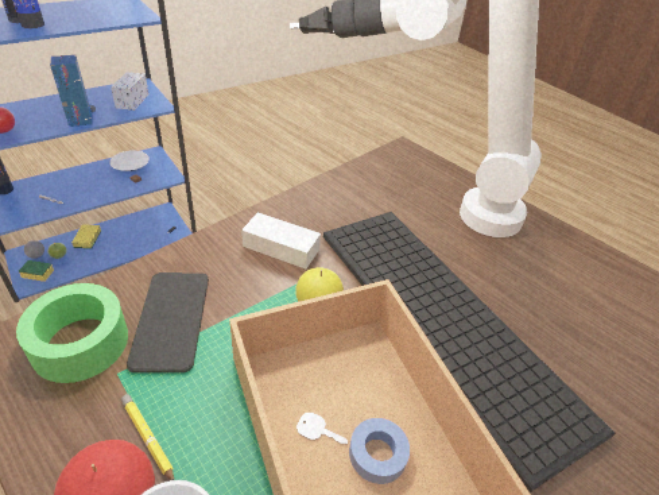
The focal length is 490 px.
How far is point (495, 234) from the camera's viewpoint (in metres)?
0.797

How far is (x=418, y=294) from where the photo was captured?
0.675 m

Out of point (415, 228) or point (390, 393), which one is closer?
point (390, 393)

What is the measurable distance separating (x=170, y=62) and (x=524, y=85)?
1218 mm

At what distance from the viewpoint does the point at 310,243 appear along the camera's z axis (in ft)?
2.335

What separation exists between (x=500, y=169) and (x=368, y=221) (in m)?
0.214

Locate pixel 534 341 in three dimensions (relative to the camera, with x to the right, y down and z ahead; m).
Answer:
(0.269, 0.124, 0.651)

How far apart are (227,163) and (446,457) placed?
7.152ft

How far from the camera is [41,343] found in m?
0.537

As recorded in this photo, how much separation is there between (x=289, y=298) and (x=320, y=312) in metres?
0.095

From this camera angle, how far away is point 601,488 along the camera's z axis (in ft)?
1.687

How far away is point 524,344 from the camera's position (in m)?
0.628

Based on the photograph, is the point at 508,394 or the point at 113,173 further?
the point at 113,173

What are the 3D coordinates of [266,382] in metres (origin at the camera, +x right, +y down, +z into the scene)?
(-0.074, 0.157, 0.573)

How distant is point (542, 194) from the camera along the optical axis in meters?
2.488

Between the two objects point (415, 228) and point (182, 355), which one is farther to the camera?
point (415, 228)

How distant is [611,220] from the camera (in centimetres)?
236.6
